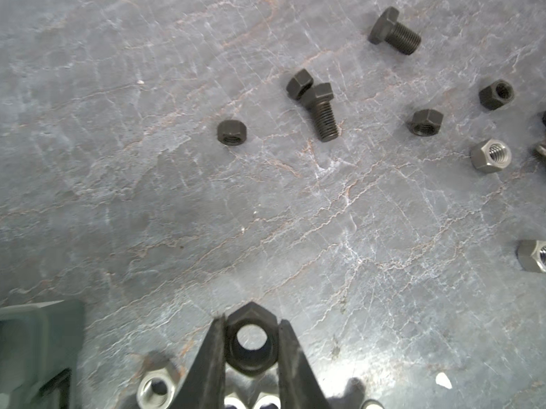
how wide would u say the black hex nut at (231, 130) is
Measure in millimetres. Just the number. 22
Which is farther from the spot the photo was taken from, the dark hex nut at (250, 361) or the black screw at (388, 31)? black screw
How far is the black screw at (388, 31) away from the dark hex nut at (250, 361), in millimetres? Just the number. 253
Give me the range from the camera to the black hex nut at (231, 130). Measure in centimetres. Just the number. 17.6
